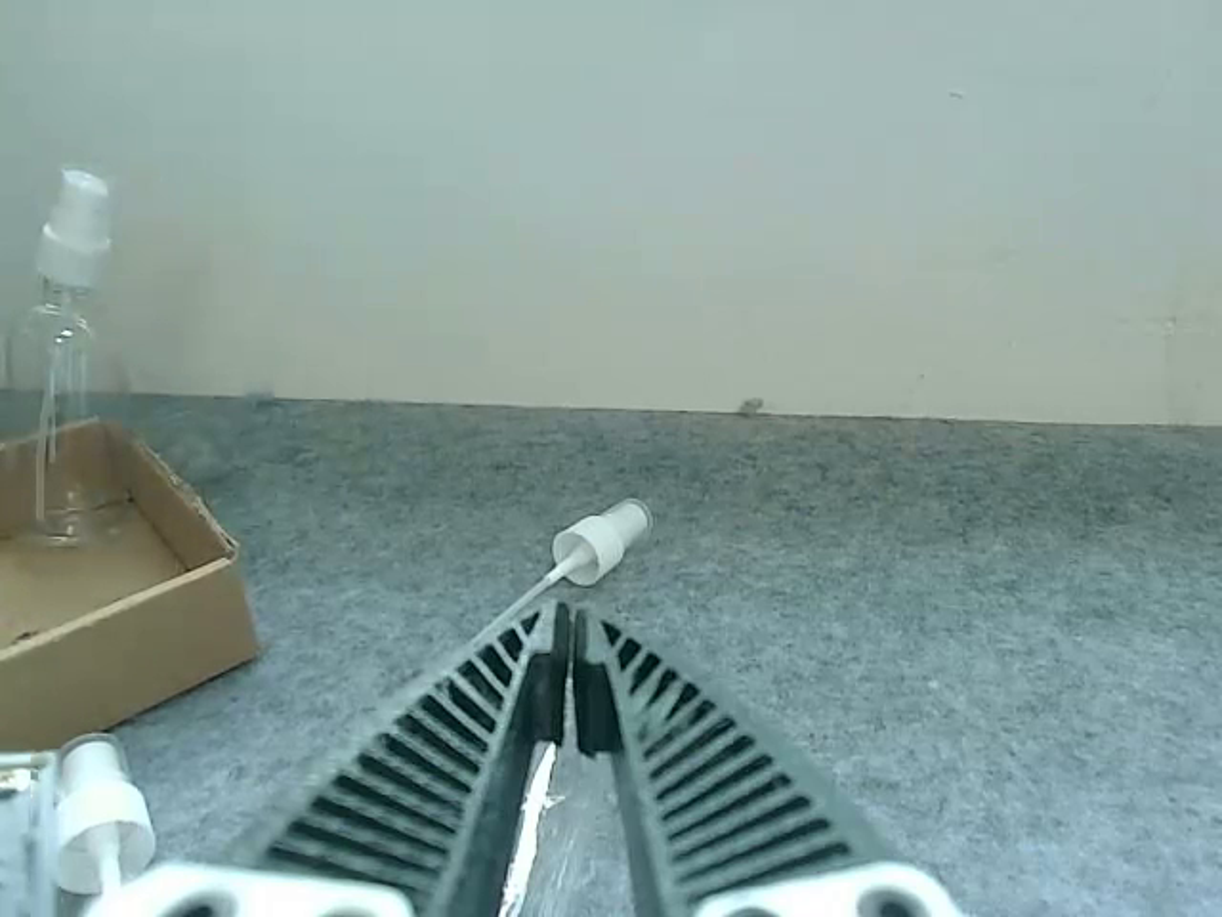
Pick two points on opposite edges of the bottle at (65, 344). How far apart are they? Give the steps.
True size: about 15.0 cm
Edge pixels: (65, 170), (65, 543)
Size in the image = 543 - 170 = 373 px
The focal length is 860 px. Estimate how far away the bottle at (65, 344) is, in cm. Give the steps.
Distance from the camera = focal length * true size / size in the image = 860 * 15.0 / 373 = 34.6 cm
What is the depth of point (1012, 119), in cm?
36.5
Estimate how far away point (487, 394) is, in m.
0.462
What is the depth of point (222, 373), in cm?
47.3
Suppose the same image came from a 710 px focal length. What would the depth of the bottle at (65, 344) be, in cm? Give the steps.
Distance from the camera = focal length * true size / size in the image = 710 * 15.0 / 373 = 28.6 cm
